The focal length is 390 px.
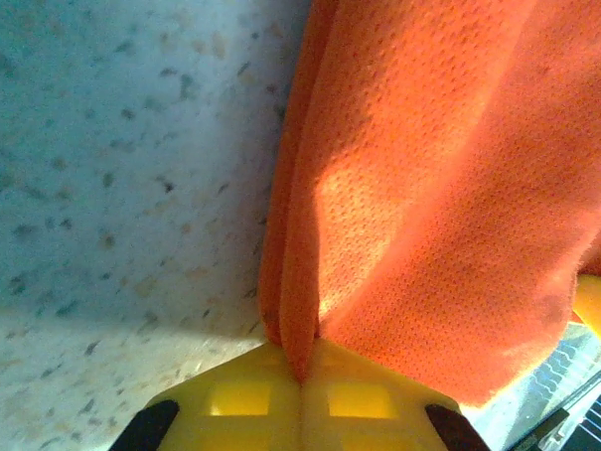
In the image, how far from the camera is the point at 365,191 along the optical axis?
78 mm

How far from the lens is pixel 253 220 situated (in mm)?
73

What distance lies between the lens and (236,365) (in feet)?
0.251

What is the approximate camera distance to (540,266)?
118mm

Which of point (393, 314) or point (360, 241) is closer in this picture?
point (360, 241)

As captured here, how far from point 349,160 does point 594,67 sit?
3.00 inches

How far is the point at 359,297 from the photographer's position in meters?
0.100

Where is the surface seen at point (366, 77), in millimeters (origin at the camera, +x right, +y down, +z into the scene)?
(11, -25, 65)

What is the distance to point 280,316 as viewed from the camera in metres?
0.079

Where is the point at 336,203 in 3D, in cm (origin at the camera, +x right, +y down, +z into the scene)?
(0.7, -0.4, 7.6)

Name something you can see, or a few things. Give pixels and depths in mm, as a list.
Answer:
- orange cloth (414, 181): 85 mm

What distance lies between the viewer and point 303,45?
0.061 metres

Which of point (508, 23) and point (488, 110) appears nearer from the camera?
point (508, 23)

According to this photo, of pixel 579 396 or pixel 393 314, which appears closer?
pixel 393 314

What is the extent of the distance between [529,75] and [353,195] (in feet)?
0.187

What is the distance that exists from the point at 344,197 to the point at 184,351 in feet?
0.148

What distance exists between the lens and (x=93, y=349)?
0.067m

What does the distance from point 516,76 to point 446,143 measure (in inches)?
1.07
